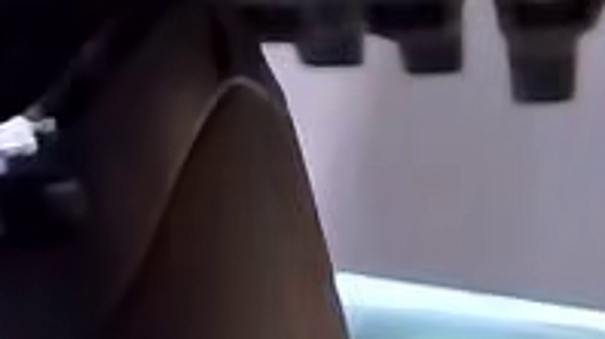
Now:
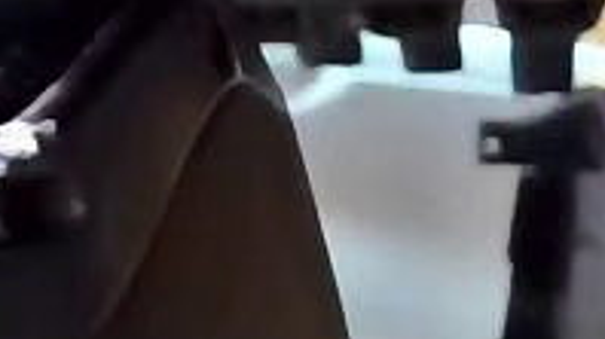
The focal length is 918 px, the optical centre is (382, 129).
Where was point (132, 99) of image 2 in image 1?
on the gripper
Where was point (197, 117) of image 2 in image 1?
on the gripper
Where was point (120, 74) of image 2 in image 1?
on the gripper
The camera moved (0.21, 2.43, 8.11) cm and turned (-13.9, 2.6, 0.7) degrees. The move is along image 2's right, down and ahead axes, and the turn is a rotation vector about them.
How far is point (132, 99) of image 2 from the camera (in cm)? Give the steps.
In image 1: it moves with the camera, so can't triangulate
Estimated depth: about 6.2 cm
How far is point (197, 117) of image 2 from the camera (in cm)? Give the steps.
In image 1: it moves with the camera, so can't triangulate
Estimated depth: about 6.9 cm
